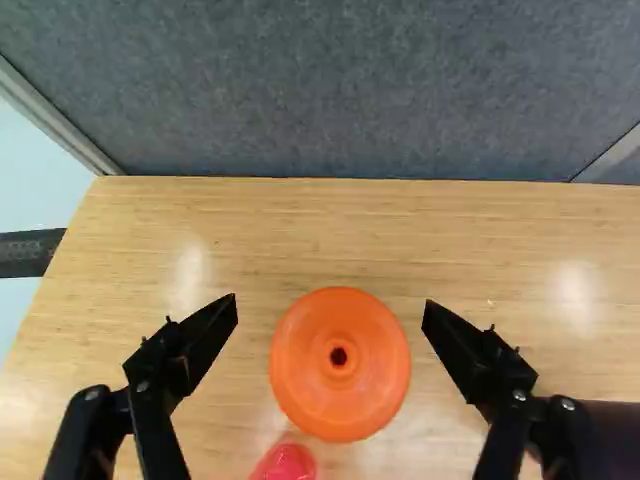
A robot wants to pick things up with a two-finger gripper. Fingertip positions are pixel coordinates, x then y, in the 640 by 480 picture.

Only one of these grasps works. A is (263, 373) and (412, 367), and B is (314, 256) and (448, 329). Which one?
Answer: A

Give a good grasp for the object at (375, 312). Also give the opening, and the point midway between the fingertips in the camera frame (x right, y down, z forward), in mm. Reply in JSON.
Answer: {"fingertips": [[273, 313], [414, 410]], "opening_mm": 90, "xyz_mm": [5, 59, 129]}

